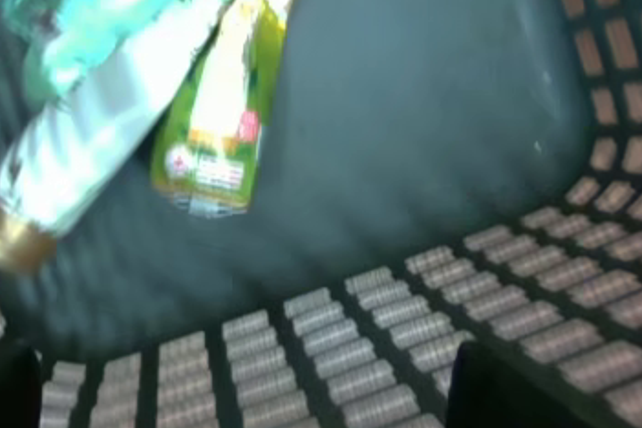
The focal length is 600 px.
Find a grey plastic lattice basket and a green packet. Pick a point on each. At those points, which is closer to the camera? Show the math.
Grey plastic lattice basket: at (547, 90), depth ~ 35.8 cm
Green packet: at (205, 160), depth ~ 29.6 cm
Depths: 29.6 < 35.8
Closer: green packet
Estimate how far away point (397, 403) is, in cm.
21.4
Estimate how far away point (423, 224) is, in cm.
35.2
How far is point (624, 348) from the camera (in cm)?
20.1
